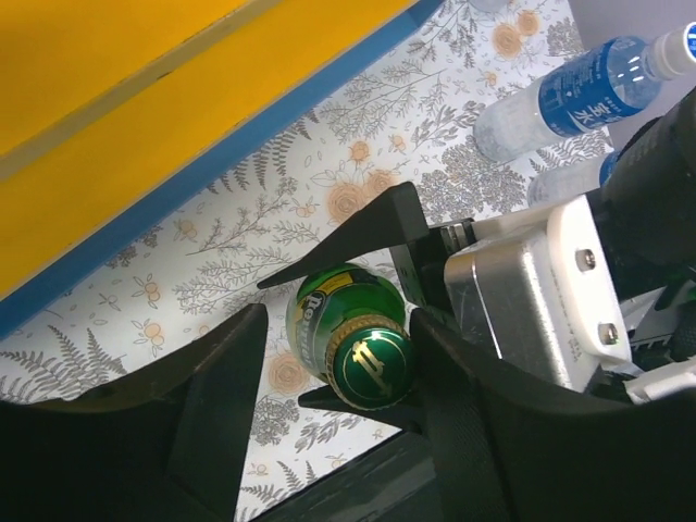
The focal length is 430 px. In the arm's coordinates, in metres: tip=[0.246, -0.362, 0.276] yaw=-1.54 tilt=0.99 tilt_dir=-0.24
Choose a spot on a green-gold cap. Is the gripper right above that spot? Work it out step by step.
Green-gold cap: pixel (371, 356)
Going straight down, the gripper lands at: (335, 316)
Error right in the image ≈ 0.001 m
Error up in the image ≈ -0.010 m
Image right, in the arm's axes = (cos(yaw), sin(yaw)) = (cos(-1.54), sin(-1.54)) = (0.031, -1.000)
Image up, in the arm's axes = (-sin(yaw), cos(yaw)) = (1.000, 0.031)
Move = error right · image right + error up · image up = 0.001 · (0.031, -1.000) + (-0.010) · (1.000, 0.031) = (-0.010, -0.001) m
Goal = tip + move = (0.246, -0.362) + (-0.010, -0.001) = (0.236, -0.363) m
Length of the move = √((-0.010)² + (-0.001)²) = 0.010 m
Lined up (within 0.02 m)? 0.010 < 0.02, so yes
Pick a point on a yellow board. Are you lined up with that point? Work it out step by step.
Yellow board: pixel (57, 201)
Going straight down, the gripper lands at: (335, 316)
Error right in the image ≈ -0.111 m
Error up in the image ≈ 0.054 m
Image right, in the arm's axes = (cos(yaw), sin(yaw)) = (cos(-1.54), sin(-1.54)) = (0.031, -1.000)
Image up, in the arm's axes = (-sin(yaw), cos(yaw)) = (1.000, 0.031)
Move = error right · image right + error up · image up = -0.111 · (0.031, -1.000) + 0.054 · (1.000, 0.031) = (0.051, 0.113) m
Goal = tip + move = (0.246, -0.362) + (0.051, 0.113) = (0.297, -0.249) m
Length of the move = √(0.051² + 0.113²) = 0.124 m
Lined up (within 0.02 m)? 0.124 ≥ 0.02, so no
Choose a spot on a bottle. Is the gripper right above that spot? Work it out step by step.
Bottle: pixel (605, 86)
Going straight down, the gripper lands at: (335, 316)
Error right in the image ≈ 0.252 m
Error up in the image ≈ 0.165 m
Image right, in the arm's axes = (cos(yaw), sin(yaw)) = (cos(-1.54), sin(-1.54)) = (0.031, -1.000)
Image up, in the arm's axes = (-sin(yaw), cos(yaw)) = (1.000, 0.031)
Move = error right · image right + error up · image up = 0.252 · (0.031, -1.000) + 0.165 · (1.000, 0.031) = (0.173, -0.247) m
Goal = tip + move = (0.246, -0.362) + (0.173, -0.247) = (0.419, -0.609) m
Length of the move = √(0.173² + (-0.247)²) = 0.302 m
Lined up (within 0.02 m)? 0.302 ≥ 0.02, so no
